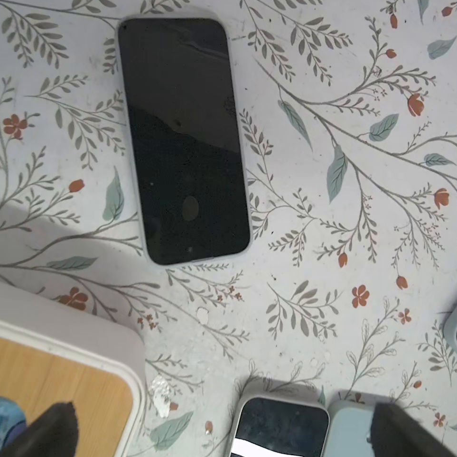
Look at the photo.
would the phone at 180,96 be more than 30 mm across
Yes
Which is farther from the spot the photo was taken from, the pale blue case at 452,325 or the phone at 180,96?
The pale blue case
